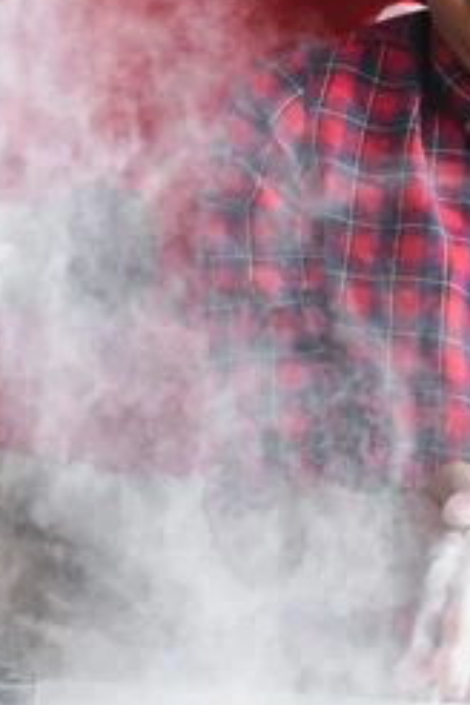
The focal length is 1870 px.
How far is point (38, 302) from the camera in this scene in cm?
156

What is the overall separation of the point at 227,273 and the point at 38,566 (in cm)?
37

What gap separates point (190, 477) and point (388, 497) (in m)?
0.21

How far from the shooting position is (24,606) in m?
1.53

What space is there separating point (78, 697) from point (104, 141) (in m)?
0.60

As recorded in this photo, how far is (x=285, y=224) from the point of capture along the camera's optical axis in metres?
1.26

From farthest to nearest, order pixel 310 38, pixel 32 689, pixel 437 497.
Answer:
pixel 310 38, pixel 437 497, pixel 32 689

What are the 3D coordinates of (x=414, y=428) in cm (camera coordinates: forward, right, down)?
(124, 12, 5)

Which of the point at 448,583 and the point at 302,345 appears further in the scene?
the point at 302,345

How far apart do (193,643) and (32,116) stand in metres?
0.60

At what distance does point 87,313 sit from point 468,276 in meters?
0.41

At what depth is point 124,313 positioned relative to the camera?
1.49 meters

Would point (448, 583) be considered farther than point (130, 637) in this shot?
No

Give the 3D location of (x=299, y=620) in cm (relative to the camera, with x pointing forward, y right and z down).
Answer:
(121, 4, 17)

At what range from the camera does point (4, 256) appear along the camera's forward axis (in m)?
1.59

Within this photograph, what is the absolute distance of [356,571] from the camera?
4.07 feet

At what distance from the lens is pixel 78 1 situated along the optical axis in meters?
1.52

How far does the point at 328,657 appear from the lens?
3.81 ft

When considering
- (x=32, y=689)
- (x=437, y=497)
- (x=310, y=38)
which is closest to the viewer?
(x=32, y=689)

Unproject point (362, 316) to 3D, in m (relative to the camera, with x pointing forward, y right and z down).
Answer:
(1.26, 0.09, -0.02)

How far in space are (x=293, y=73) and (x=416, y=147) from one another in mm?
104

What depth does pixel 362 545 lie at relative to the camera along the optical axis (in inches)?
48.9
